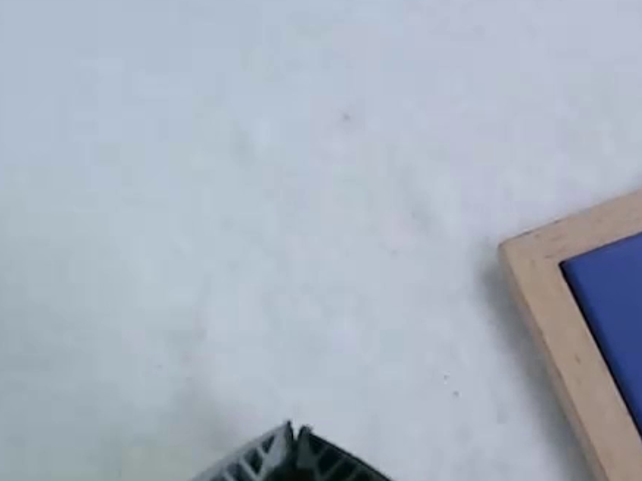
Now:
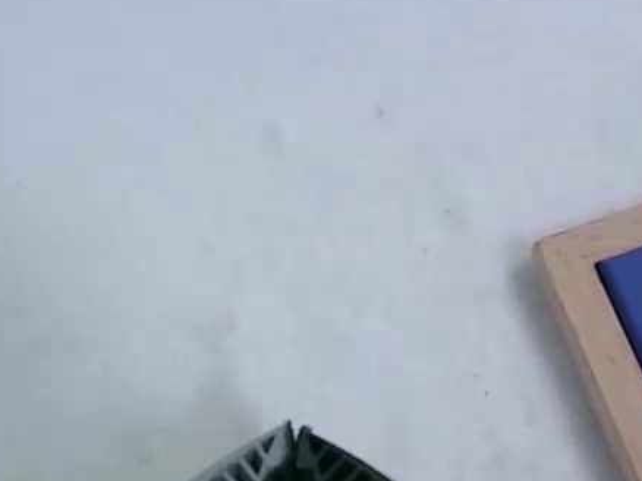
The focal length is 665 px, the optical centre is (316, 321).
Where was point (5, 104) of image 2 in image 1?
out of view
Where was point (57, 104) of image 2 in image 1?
[30, 118]
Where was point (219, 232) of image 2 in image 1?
[191, 240]
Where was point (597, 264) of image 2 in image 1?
[561, 264]
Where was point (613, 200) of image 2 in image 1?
[578, 200]
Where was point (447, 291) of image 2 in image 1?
[417, 293]
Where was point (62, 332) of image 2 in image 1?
[38, 343]
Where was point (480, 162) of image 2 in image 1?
[446, 165]
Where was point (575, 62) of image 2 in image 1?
[538, 64]
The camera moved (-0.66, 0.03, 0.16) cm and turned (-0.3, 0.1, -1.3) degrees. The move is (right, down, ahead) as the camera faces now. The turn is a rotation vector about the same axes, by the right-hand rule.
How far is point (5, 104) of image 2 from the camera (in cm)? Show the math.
Match in image 1: out of view, so can't triangulate
Depth ≈ 17.4 cm
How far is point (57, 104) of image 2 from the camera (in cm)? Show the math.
Match in image 1: (30, 118)
Lens distortion: small
Without the rotation = (30, 118) rotated by (0.3, -0.1, 1.3) degrees = (33, 108)
Parallax in x = 33 − 57 = -24 px
Pixels from centre = 33 − 316 = -283 px
Depth = (focal length × move right − pixels from centre × move ahead) ÷ parallax = (665 × (-0.66) − (-283) × 0.16) ÷ (-24) = (-438.9 − (-45.28)) ÷ (-24) = -393.62 ÷ (-24) = 16.4 cm
